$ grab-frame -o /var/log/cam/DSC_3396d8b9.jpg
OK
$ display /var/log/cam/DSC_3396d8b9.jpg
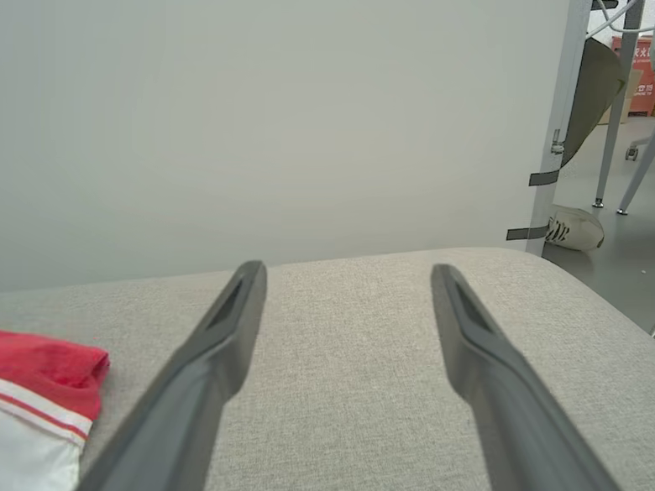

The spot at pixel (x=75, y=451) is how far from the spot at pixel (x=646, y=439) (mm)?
Approx. 340mm.
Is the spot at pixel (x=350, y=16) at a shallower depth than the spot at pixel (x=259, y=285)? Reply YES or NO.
NO.
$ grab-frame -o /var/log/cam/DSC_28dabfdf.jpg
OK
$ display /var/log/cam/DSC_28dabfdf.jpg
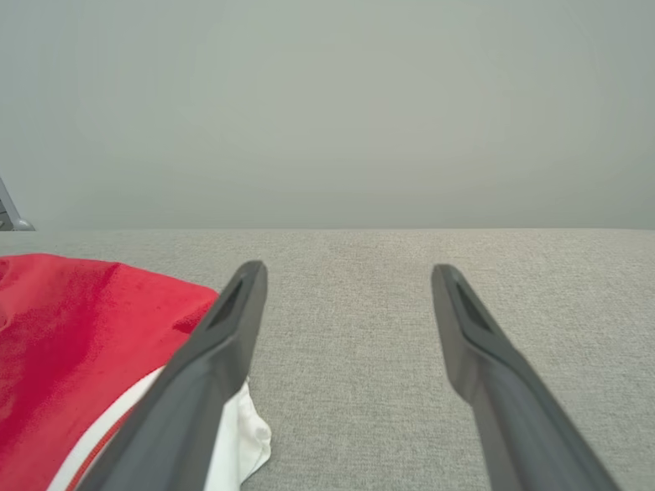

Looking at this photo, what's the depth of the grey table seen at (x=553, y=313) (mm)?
Approx. 298mm.
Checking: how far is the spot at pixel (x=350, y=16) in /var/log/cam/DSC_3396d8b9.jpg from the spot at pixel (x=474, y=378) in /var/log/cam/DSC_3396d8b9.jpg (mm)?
Approx. 549mm.
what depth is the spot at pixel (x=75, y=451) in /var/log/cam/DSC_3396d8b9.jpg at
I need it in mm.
Approx. 234mm.
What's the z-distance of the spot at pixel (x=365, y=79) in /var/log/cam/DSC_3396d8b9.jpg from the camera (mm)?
Approx. 560mm.
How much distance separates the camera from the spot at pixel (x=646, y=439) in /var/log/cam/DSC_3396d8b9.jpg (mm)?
Approx. 245mm.
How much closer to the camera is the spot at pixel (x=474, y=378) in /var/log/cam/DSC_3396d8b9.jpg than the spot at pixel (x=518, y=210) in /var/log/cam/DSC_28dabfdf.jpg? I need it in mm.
528mm.
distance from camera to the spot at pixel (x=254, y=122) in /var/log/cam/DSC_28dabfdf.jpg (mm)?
Approx. 620mm.
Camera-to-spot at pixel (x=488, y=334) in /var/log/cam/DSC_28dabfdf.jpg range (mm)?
Approx. 82mm.
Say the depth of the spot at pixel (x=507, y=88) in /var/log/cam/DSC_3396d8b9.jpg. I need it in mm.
Approx. 569mm.
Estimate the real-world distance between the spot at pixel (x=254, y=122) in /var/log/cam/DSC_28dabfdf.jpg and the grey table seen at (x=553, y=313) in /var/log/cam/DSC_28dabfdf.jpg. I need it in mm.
Approx. 486mm.
